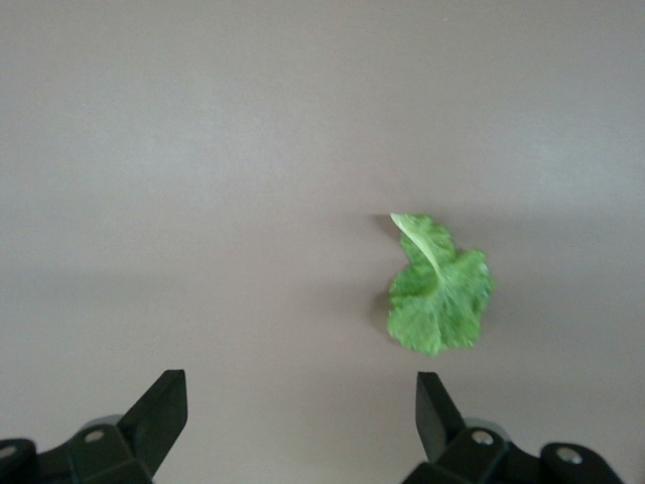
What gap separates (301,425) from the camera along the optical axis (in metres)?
0.471

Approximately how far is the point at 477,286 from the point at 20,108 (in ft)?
1.755

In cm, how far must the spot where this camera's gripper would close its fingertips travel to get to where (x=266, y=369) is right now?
31.4

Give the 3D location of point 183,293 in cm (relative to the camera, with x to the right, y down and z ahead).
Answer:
(-16.3, 5.4, 44.8)

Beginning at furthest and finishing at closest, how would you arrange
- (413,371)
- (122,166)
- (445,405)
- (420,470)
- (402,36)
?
(413,371) → (122,166) → (402,36) → (445,405) → (420,470)

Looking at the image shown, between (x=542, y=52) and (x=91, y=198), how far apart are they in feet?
1.672

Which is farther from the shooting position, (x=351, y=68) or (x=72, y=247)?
(x=72, y=247)

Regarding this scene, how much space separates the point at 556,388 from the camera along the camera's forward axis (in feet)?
1.500

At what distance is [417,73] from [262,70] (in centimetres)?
16.3

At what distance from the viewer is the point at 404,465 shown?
47.7cm

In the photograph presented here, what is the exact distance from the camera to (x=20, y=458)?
0.321 feet

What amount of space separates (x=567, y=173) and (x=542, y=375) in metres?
0.233

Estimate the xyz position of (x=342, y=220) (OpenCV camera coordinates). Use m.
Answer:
(0.018, -0.029, 0.432)

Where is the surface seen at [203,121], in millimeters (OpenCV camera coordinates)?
(-132, -134, 418)

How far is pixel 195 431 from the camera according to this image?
476mm

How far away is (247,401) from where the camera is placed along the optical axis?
468 mm

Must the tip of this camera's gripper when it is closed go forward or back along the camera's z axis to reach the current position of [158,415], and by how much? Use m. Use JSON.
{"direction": "back", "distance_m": 0.036}

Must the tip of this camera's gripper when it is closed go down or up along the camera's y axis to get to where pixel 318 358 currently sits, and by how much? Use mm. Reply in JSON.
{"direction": "down", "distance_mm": 69}

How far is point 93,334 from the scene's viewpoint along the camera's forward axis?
45.8cm

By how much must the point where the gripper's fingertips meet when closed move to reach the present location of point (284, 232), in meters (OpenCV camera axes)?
(-0.035, -0.078, 0.271)

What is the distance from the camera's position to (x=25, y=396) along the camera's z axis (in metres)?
0.473

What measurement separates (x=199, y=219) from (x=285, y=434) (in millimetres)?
277

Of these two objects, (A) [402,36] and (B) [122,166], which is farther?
(B) [122,166]

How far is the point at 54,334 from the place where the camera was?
45.9 centimetres

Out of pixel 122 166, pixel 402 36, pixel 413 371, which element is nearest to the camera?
pixel 402 36

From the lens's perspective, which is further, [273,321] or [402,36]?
[273,321]

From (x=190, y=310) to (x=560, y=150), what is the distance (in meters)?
0.446
